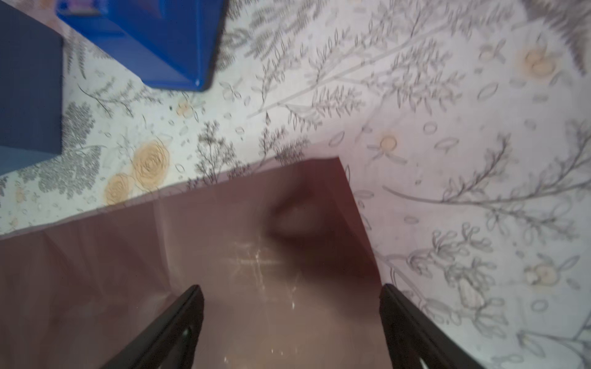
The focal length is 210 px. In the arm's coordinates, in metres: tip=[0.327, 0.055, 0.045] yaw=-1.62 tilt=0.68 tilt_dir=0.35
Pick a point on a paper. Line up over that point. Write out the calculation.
Paper: at (224, 255)
Going straight down, the gripper lands at: (306, 276)
Offset right in the picture ≈ -0.059 m
Offset up in the picture ≈ 0.009 m
Picture right, in the arm's axes = (cos(yaw), sin(yaw)) = (cos(-1.62), sin(-1.62)) = (-0.049, -0.999)
Picture up, in the arm's axes = (-sin(yaw), cos(yaw)) = (0.999, -0.049)
Move = offset right · picture right + offset up · picture up = -0.059 · (-0.049, -0.999) + 0.009 · (0.999, -0.049) = (0.012, 0.058) m
Goal = tip + move = (0.327, 0.055) + (0.012, 0.058) = (0.339, 0.113) m
Length of the move = √(0.012² + 0.058²) = 0.059 m
Lined up already (within 0.02 m)? 0.059 ≥ 0.02, so no
